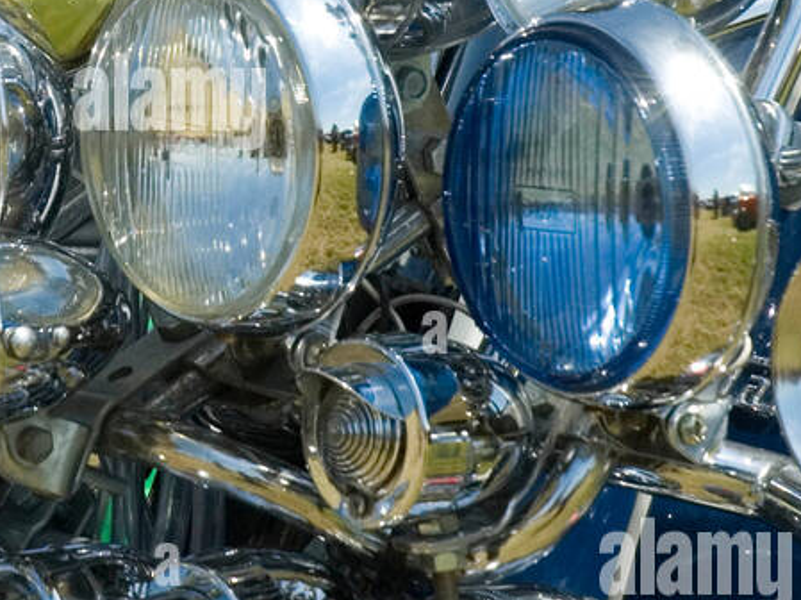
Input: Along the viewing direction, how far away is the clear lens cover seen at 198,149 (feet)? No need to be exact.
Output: about 5 feet
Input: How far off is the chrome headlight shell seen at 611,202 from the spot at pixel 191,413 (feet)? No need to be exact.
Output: about 1 foot
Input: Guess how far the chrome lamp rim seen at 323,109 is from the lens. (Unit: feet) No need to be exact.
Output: about 5 feet
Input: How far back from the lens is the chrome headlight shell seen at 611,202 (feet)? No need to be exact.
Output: about 5 feet
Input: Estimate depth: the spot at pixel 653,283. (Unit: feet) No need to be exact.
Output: about 5 feet
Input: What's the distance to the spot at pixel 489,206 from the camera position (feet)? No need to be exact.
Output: about 5 feet
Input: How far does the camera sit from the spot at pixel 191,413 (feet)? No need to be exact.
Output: about 6 feet
